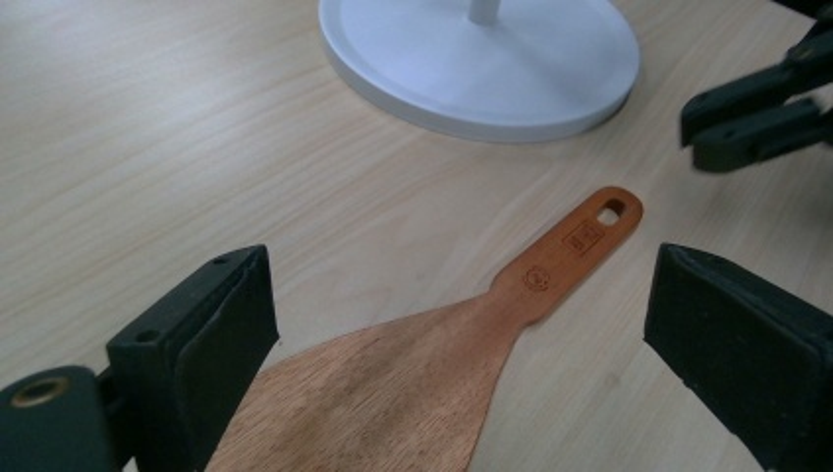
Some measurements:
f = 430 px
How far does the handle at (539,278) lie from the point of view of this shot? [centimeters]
17.6 cm
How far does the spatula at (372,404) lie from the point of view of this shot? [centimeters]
14.8 cm
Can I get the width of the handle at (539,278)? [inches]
0.9 in
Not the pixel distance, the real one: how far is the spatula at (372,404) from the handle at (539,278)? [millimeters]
83 mm
